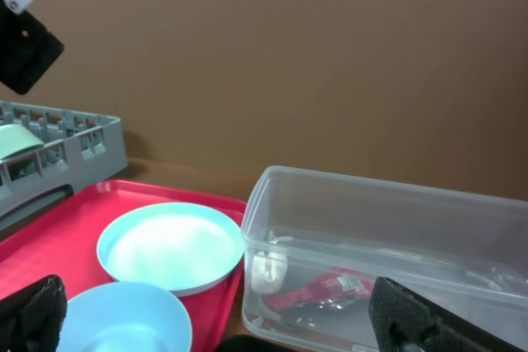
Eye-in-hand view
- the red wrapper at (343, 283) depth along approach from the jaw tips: 0.141 meters.
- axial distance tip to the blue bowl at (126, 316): 0.140 meters.
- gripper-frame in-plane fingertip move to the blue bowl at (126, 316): Left 0.086 meters / down 0.170 meters.
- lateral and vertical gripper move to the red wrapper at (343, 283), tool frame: Right 0.109 meters / down 0.130 meters.
